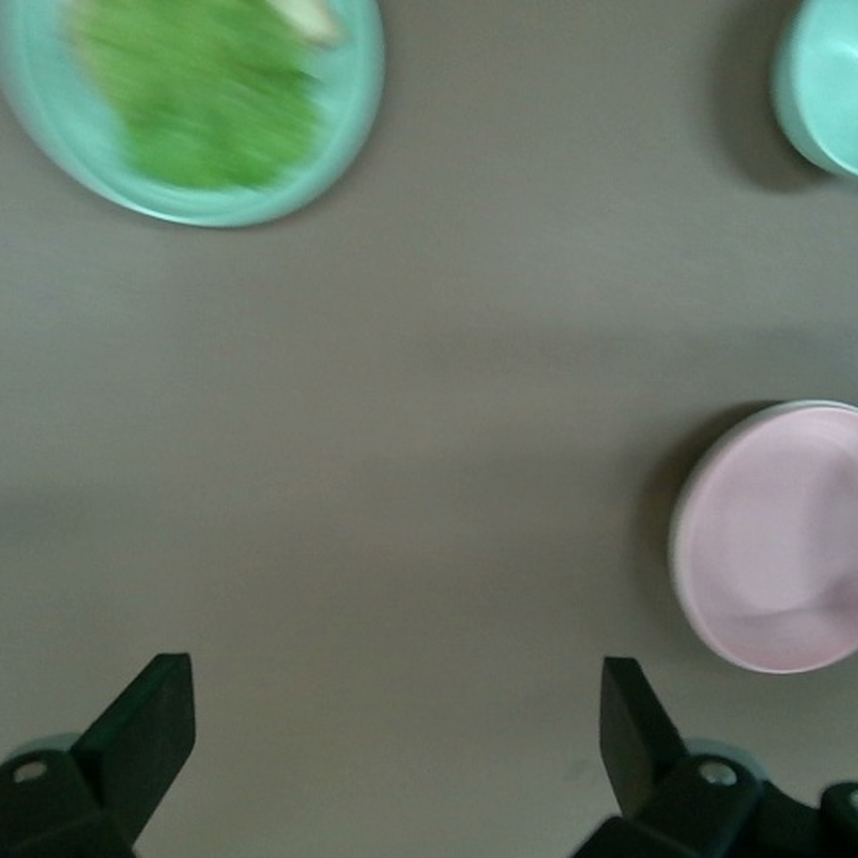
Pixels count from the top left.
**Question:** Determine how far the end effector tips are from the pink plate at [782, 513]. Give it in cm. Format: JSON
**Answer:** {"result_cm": 44}

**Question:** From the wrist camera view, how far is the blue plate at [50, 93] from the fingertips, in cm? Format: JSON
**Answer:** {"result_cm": 39}

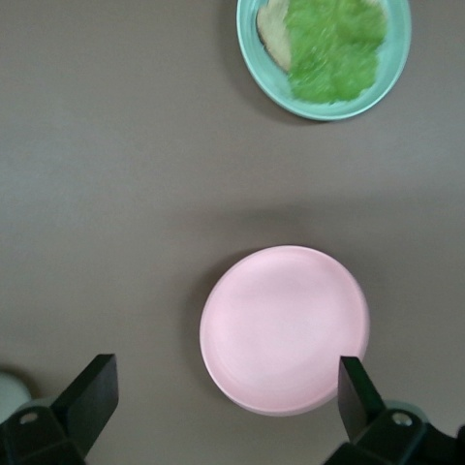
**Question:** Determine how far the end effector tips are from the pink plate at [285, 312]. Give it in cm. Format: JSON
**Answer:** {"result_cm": 30}

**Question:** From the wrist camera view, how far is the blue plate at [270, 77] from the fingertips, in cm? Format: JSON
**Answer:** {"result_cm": 35}

